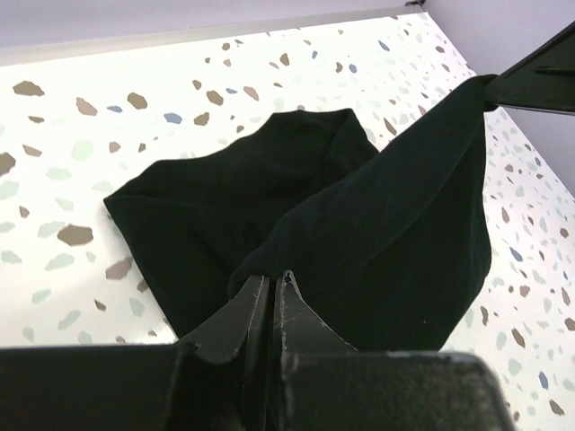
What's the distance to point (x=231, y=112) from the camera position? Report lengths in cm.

33.6 centimeters

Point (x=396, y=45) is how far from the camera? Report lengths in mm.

503 millimeters

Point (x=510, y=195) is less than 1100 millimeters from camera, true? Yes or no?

yes

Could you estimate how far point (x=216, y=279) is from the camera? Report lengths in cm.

25.8 centimeters

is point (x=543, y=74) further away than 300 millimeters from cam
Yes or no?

no

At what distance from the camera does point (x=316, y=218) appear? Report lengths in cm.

16.8 centimeters

